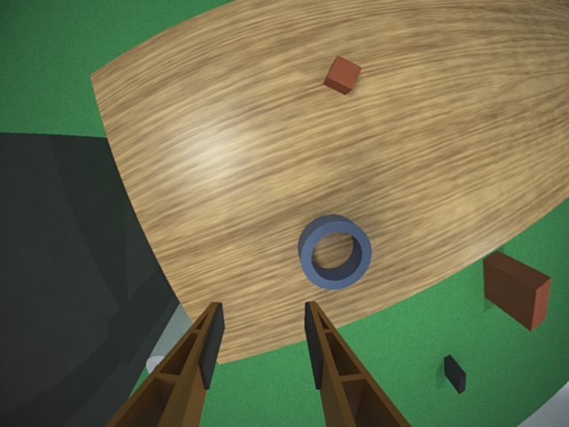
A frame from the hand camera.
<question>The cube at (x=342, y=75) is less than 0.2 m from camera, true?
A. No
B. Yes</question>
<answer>A</answer>
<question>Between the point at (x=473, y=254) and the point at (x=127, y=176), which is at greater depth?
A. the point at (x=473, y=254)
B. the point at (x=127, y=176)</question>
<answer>A</answer>
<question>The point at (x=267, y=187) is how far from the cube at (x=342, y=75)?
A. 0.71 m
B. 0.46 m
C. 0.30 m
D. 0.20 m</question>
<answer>D</answer>
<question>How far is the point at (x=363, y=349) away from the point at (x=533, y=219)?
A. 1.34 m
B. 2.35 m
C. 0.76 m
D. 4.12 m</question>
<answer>A</answer>
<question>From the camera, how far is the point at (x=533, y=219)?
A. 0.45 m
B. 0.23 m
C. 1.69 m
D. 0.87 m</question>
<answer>A</answer>
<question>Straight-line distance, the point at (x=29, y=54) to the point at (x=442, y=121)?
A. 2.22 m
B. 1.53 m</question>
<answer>A</answer>
